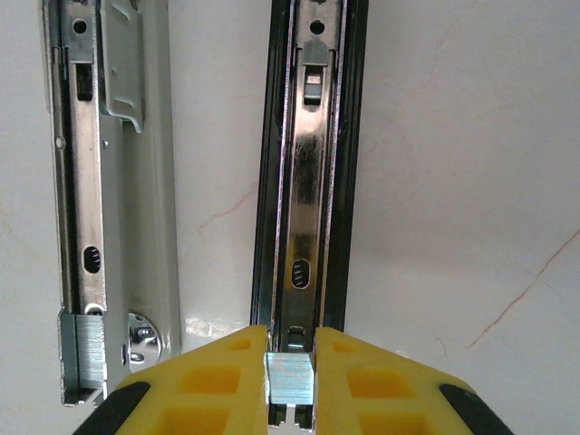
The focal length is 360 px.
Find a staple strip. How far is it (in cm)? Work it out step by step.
Location: (290, 379)
Opposite edges: (290, 352), (290, 406)
Apparent size = 406 − 352 = 54 px
Actual size ≈ 1.5 cm
Distance = focal length × actual size ÷ apparent size = 360 × 1.5 ÷ 54 = 10.0 cm
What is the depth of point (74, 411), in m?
0.16
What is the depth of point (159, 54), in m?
0.12
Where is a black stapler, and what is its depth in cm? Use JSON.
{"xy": [308, 181], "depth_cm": 10.2}
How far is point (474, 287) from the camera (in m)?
0.13
